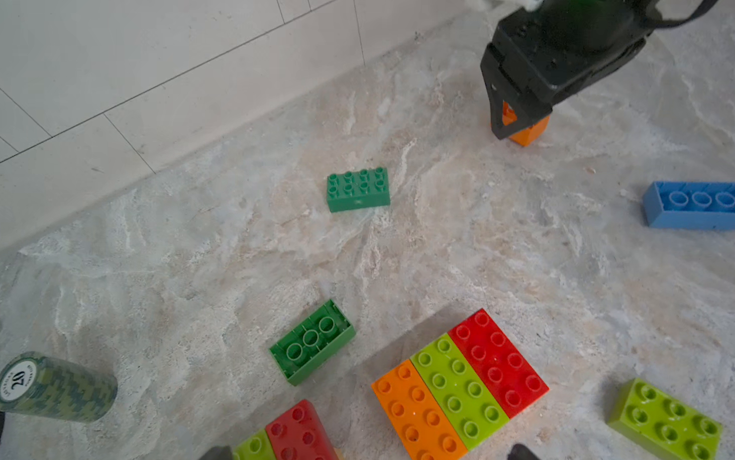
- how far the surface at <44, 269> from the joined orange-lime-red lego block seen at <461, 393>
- approx. 0.457 metres
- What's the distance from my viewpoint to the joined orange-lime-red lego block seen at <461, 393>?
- approx. 0.204 metres
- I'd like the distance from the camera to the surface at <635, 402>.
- approx. 0.203 metres
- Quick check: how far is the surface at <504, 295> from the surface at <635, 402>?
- approx. 0.105 metres
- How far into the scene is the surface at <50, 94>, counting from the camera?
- approx. 0.371 metres
